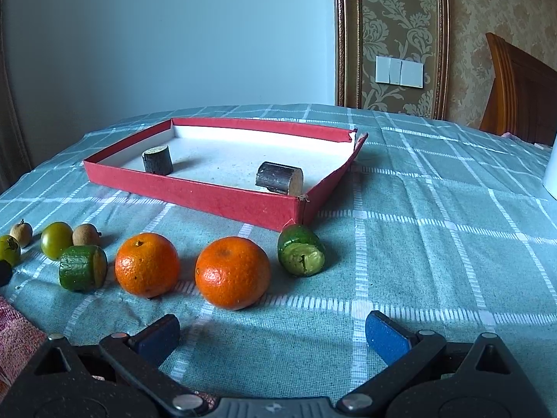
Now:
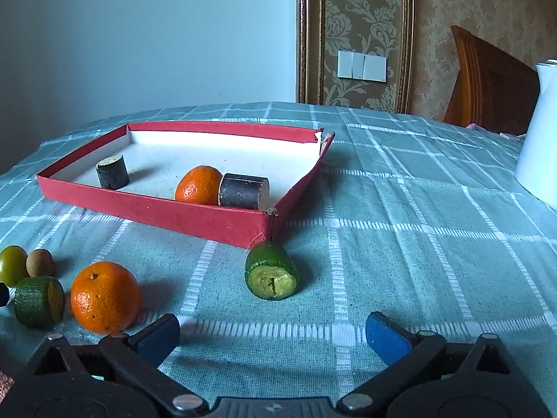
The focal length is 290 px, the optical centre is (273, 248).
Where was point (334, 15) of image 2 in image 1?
[371, 21]
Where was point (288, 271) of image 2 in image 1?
[318, 248]
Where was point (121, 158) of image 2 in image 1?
[166, 149]
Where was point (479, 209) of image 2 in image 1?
[503, 211]
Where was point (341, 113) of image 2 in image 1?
[377, 117]
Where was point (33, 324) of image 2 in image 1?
[75, 288]
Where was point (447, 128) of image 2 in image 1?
[481, 134]
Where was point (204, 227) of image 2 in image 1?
[242, 211]
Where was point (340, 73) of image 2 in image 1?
[377, 79]
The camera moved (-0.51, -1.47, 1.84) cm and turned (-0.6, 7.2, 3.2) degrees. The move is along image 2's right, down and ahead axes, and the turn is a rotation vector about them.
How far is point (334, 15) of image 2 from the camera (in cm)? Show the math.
Same point in image 1: (371, 21)
Lens distortion: too large to triangulate
Depth ≈ 63.6 cm
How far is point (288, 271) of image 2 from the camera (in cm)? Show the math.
Same point in image 1: (318, 248)
Lens distortion: small
Corrected for the turn = (318, 248) rotated by (0.6, -7.2, -3.2) degrees = (281, 244)
Parallax in y = 244 - 271 = -27 px
Pixels from centre = 244 - 248 = -4 px
Depth = (focal length × move down - pixels from centre × move ahead) / parallax = (290 × (-1.47) - (-4) × 1.84) / (-27) = (-426.3 - (-7.36)) / (-27) = -418.94 / (-27) = 15.5 cm
